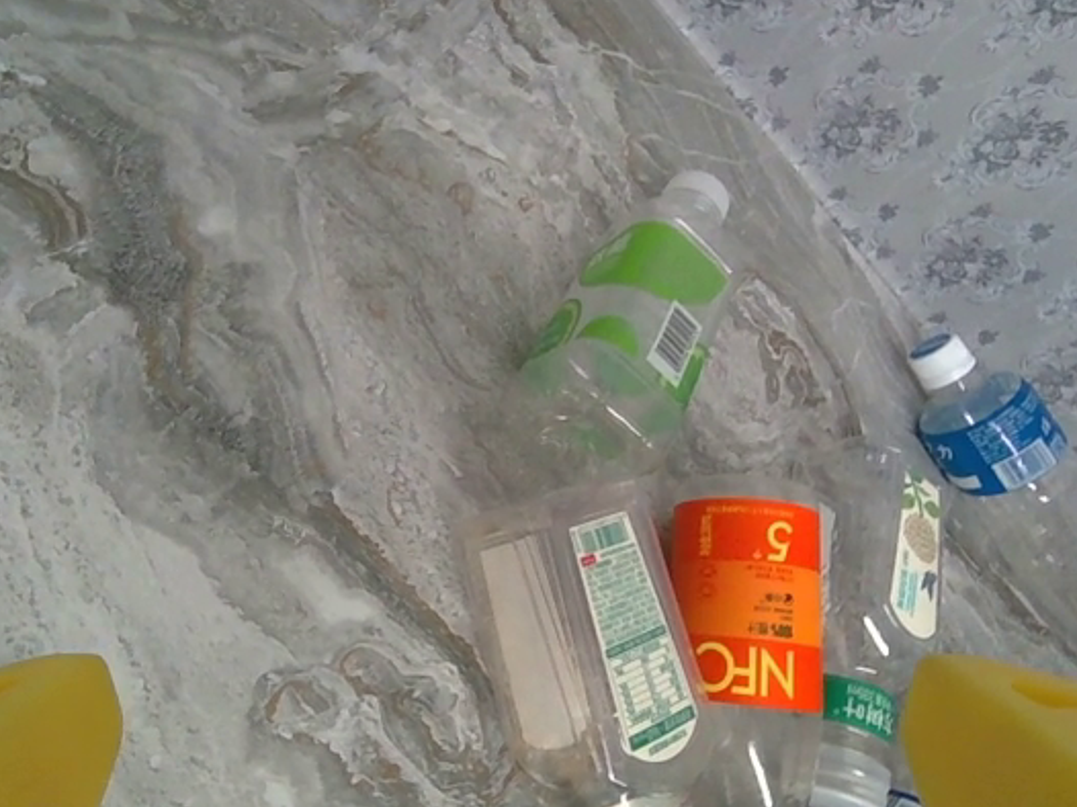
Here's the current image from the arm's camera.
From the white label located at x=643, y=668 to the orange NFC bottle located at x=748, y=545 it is 7 cm.
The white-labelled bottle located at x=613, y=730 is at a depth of 24 cm.
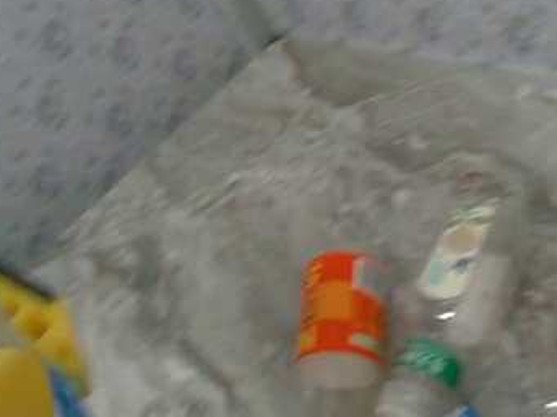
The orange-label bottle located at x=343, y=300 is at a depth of 42 cm.
